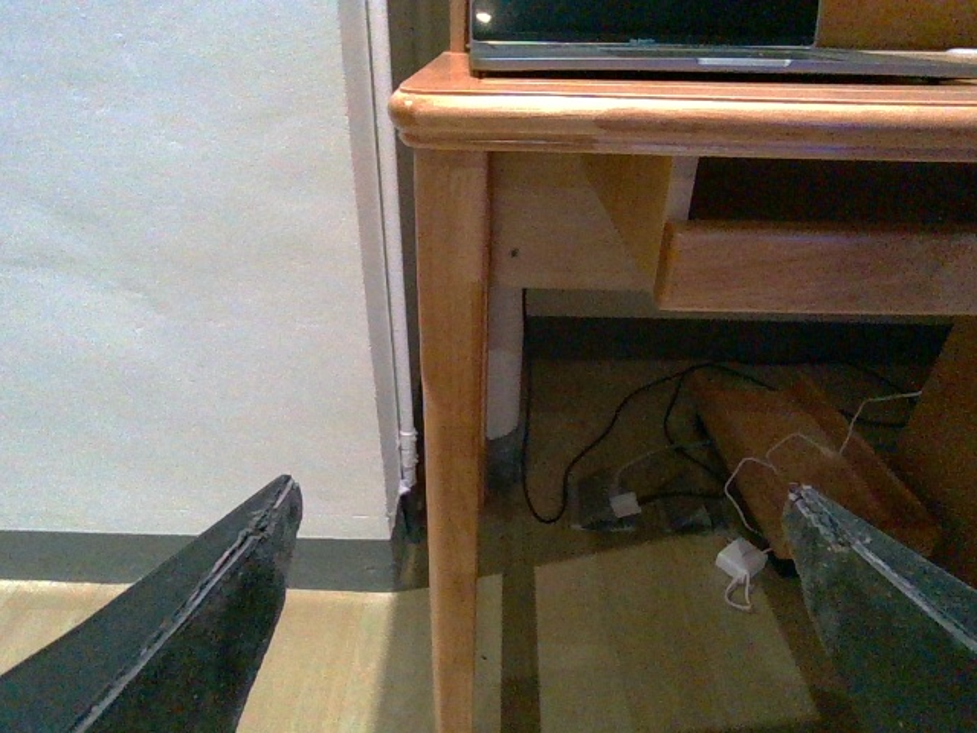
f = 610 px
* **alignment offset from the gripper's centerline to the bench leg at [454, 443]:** 1.2 inches to the left / 6.8 inches down
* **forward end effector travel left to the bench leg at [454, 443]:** 9.9 inches
